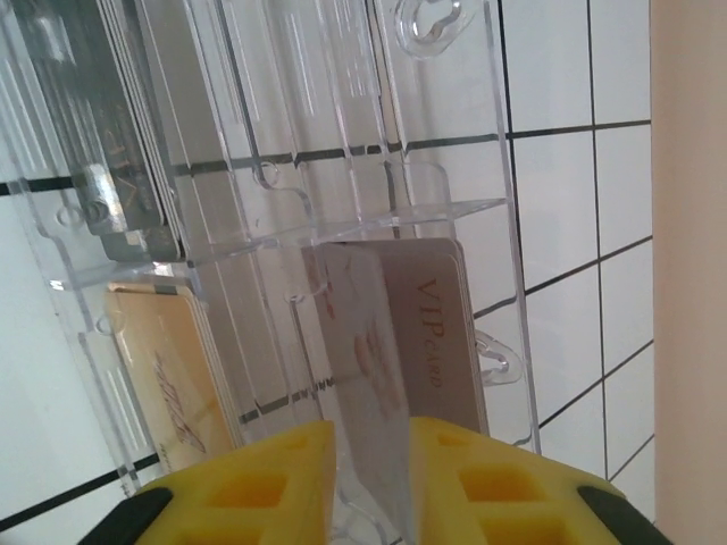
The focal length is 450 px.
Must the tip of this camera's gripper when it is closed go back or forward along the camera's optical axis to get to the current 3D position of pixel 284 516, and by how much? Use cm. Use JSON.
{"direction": "back", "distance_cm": 3.5}

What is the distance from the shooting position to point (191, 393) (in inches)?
5.33

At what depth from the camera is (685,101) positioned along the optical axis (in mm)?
374

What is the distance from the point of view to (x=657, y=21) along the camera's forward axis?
14.46 inches

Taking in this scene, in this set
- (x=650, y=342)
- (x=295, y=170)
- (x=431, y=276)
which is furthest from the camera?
(x=650, y=342)

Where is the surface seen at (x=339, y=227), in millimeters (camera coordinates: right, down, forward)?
(-11, -22, 199)

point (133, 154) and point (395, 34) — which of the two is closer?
point (133, 154)

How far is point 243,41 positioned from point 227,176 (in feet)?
0.170

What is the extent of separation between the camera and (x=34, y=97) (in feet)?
0.436

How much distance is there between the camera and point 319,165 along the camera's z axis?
0.631 feet

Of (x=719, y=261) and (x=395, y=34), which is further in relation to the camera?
(x=719, y=261)

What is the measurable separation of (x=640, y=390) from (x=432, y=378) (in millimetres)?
383

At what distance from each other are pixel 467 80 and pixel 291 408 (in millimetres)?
192

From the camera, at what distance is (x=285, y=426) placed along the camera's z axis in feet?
0.634

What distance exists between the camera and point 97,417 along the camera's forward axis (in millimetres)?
150

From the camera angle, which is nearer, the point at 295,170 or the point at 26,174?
the point at 26,174

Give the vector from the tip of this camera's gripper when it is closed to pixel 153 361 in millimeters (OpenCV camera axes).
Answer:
(-70, -7, 51)

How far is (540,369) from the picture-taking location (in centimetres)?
30.8

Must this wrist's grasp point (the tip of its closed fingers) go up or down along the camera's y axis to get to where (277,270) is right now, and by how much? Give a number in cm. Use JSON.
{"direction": "up", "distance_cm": 3.7}

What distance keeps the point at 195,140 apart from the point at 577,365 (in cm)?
30.7

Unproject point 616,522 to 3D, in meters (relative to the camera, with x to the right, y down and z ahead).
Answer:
(0.031, 0.030, 0.054)

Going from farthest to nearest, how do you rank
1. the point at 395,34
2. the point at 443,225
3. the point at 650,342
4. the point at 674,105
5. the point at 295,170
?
the point at 650,342
the point at 674,105
the point at 443,225
the point at 395,34
the point at 295,170

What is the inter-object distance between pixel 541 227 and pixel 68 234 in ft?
0.860

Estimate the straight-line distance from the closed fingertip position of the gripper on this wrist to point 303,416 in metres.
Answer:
0.112

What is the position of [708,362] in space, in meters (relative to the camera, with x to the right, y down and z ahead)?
(0.318, 0.079, 0.410)

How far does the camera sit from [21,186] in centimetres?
13.3

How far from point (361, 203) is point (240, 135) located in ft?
0.204
